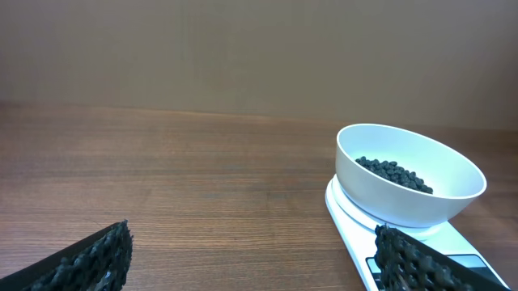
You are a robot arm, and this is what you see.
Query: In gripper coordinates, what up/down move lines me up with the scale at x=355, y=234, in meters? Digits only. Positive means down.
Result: 0.151
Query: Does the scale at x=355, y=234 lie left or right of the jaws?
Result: right
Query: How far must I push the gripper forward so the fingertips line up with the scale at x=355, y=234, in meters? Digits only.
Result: 0.154
